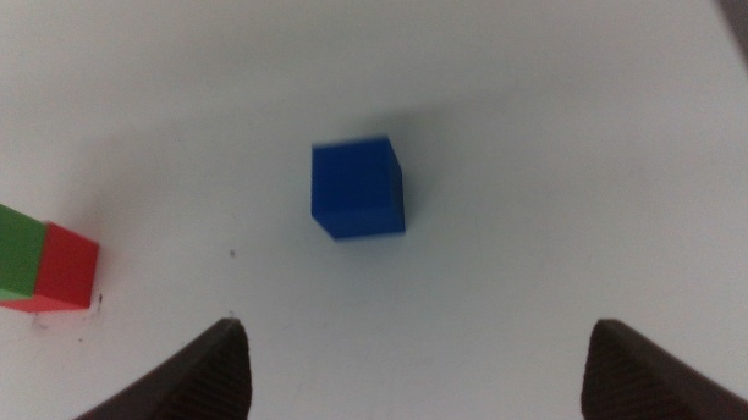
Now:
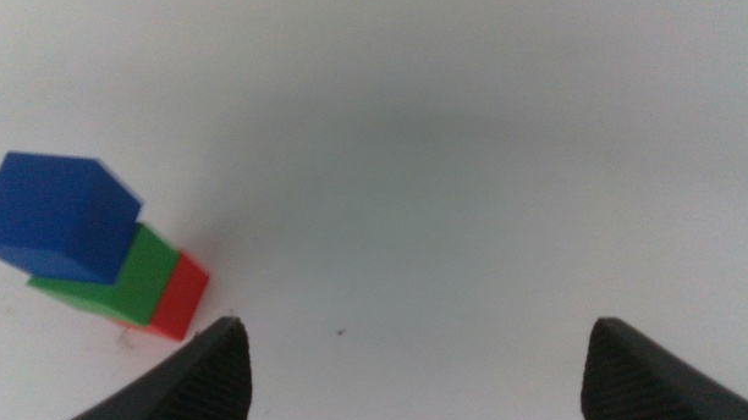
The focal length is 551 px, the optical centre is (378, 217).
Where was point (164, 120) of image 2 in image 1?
[31, 122]
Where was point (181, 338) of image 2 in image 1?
[88, 307]
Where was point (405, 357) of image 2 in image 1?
[294, 256]
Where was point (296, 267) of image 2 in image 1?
[179, 211]
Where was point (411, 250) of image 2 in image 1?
[281, 161]
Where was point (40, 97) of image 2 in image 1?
out of view
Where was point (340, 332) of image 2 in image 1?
[231, 254]
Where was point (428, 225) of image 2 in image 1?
[292, 133]
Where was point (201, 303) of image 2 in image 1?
[99, 270]
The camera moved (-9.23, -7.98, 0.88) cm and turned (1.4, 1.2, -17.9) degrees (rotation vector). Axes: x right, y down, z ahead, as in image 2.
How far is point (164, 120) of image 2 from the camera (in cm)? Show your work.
In image 1: (31, 122)
Lens distortion: small
Without the rotation = (31, 122) rotated by (-1.4, -1.2, 17.9) degrees = (62, 30)
Parallax in x = 62 - 164 = -102 px
Pixels from centre = 62 - 378 = -316 px
Depth = (focal length * move right - pixels from centre * move ahead) / parallax = (551 * (-9.23) - (-316) * 0.88) / (-102) = (-5085.73 - (-278.08)) / (-102) = -4807.65 / (-102) = 47.1 cm
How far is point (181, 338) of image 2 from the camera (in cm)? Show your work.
In image 1: (88, 307)
Lens distortion: small
Without the rotation = (88, 307) rotated by (-1.4, -1.2, 17.9) degrees = (57, 225)
Parallax in x = 57 - 181 = -124 px
Pixels from centre = 57 - 378 = -321 px
Depth = (focal length * move right - pixels from centre * move ahead) / parallax = (551 * (-9.23) - (-321) * 0.88) / (-124) = (-5085.73 - (-282.48)) / (-124) = -4803.25 / (-124) = 38.7 cm
